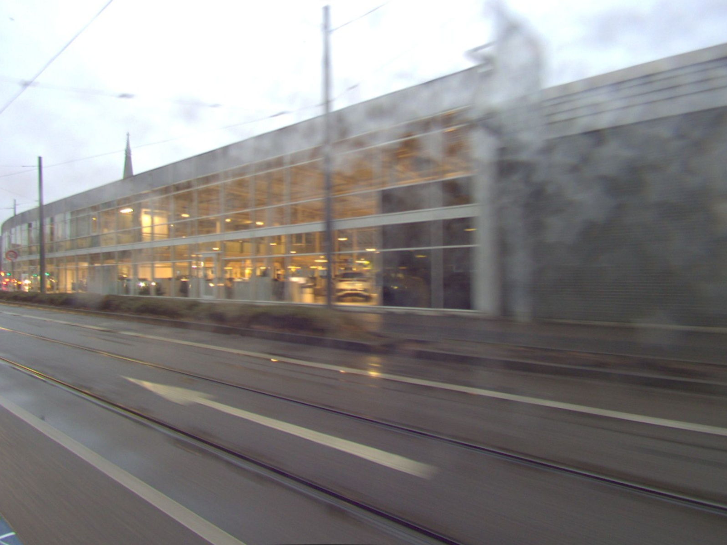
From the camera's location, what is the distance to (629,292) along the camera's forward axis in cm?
1103

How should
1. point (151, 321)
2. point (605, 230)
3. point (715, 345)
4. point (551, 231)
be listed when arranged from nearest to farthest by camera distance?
point (715, 345) → point (605, 230) → point (551, 231) → point (151, 321)

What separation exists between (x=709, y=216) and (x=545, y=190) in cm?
323

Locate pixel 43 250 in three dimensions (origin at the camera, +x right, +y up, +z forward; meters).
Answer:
(-25.61, 1.72, 34.40)

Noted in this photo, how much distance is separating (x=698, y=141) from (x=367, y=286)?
15225 millimetres

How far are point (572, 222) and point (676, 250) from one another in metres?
2.18

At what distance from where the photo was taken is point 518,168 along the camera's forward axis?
34.6 feet

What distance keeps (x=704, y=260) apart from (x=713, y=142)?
94.3 inches

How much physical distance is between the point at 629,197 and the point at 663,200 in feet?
2.08

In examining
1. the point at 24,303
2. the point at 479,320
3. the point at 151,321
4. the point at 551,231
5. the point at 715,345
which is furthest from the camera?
the point at 24,303

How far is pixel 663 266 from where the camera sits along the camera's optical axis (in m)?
10.6

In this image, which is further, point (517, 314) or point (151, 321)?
point (151, 321)

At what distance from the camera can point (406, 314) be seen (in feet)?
47.6

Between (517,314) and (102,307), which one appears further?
(102,307)

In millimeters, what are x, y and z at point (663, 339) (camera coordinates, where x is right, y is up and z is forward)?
(6638, -1452, 10658)

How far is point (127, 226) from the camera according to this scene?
29483mm

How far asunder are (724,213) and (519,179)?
4.13 meters

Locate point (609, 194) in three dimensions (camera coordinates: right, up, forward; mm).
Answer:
(5811, 1801, 11286)

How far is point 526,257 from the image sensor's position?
39.3ft

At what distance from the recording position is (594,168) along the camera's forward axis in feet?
37.5

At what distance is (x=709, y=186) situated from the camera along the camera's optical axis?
10.2 m

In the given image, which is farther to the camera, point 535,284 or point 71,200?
point 71,200

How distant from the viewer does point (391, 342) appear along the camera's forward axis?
30.9ft
